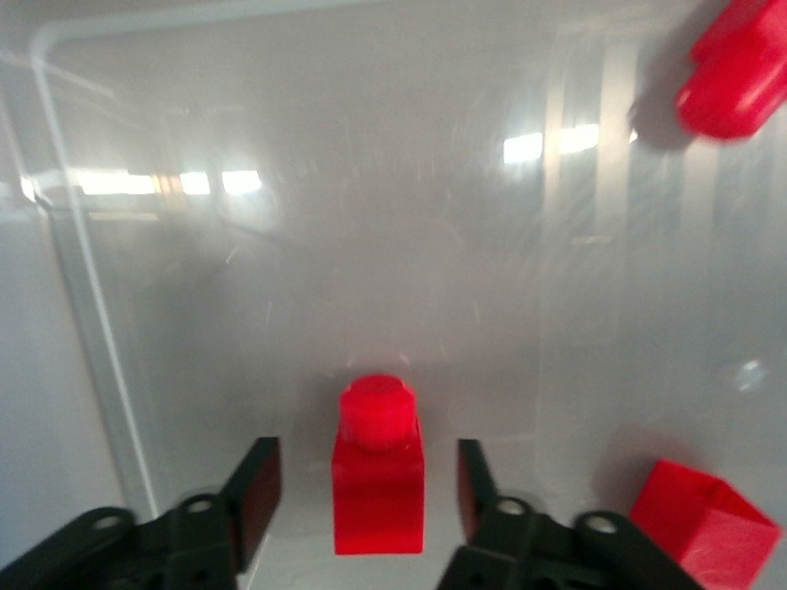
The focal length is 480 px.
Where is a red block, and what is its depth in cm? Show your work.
Pixel: (378, 465)
Edge pixels: (378, 374), (378, 553)
Apparent span = 553 - 374 = 179 px
Real span: about 6.0 cm
Depth = focal length * real span / apparent span = 480 * 6.0 / 179 = 16.1 cm
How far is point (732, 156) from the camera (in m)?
0.163
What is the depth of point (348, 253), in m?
0.171
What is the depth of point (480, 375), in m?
0.181
